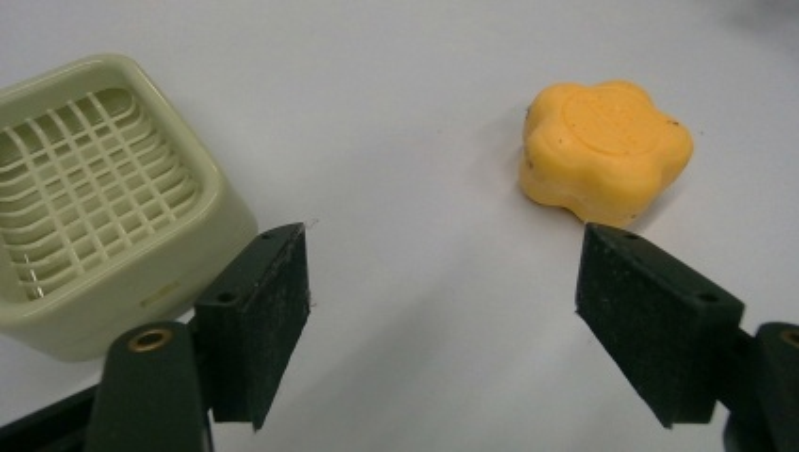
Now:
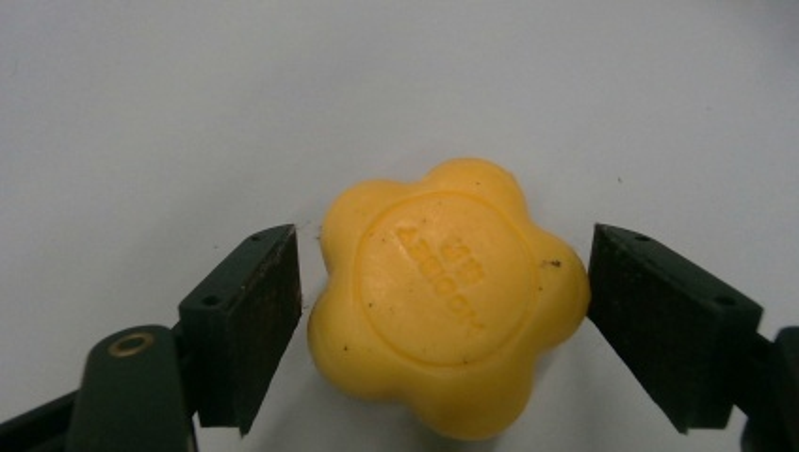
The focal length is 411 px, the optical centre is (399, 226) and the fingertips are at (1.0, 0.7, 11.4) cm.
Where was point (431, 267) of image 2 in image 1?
[605, 115]
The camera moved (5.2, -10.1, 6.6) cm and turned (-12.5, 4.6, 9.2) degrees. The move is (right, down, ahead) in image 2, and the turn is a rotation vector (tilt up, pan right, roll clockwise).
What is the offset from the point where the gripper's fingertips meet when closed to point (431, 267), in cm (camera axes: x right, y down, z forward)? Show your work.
Match in image 1: (605, 115)
Lens distortion: small
Corrected for the turn = (605, 115) rotated by (12.5, -4.6, -9.2) degrees = (554, -15)
Disparity in y = -15 - 267 = -282 px
Pixels from centre = -15 - 226 = -241 px
Depth = (focal length * move down - pixels from centre * move ahead) / disparity = (411 * (-10.1) - (-241) * 6.6) / (-282) = (-4151.1 - (-1590.6)) / (-282) = -2560.5 / (-282) = 9.1 cm
Right of the camera = (x - centre x) * depth / focal length = (431 - 399) * 9.1 / 411 = 0.7 cm
Down from the camera = (y - centre y) * depth / focal length = (267 - 226) * 9.1 / 411 = 0.9 cm
From the fingertips = (right, down, depth) - fingertips = (0.7, 0.9, 9.1) - (1.0, 0.7, 11.4) = (-0.3, 0.2, -2.3) cm
Between the fingers? yes
